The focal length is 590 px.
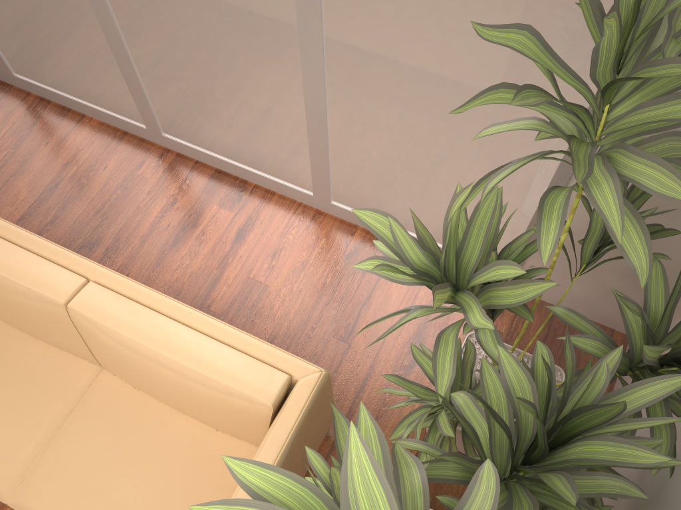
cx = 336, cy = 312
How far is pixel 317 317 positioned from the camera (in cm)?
285

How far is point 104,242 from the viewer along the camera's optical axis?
3.05 m

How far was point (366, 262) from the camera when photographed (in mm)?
1482

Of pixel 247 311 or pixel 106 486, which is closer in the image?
pixel 106 486

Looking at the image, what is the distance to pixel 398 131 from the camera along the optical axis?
2299mm

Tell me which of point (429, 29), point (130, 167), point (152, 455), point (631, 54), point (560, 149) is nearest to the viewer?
point (631, 54)

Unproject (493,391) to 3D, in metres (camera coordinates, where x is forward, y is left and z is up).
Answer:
(1.49, -0.40, -0.20)

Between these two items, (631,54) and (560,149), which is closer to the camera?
(631,54)

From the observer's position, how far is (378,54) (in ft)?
6.62

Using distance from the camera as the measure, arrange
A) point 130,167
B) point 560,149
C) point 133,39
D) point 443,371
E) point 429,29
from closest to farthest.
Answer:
1. point 443,371
2. point 429,29
3. point 560,149
4. point 133,39
5. point 130,167

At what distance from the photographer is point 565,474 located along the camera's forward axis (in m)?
1.20

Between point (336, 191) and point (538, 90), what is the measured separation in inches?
69.4

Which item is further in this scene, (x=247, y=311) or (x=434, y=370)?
(x=247, y=311)

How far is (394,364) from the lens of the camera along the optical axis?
2.74m

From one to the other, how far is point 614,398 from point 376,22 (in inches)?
54.6

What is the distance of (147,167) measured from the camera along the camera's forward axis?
128 inches

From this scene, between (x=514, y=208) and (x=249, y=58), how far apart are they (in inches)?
48.1

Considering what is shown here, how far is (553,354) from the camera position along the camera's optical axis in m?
2.75

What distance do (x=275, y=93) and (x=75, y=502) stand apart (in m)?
1.77

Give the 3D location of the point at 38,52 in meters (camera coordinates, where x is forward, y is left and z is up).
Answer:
(3.04, 1.54, 1.35)

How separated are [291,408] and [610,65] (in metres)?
1.25

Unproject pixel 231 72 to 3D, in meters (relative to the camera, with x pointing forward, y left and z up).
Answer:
(2.46, 0.44, 1.00)

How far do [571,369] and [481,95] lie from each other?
60cm
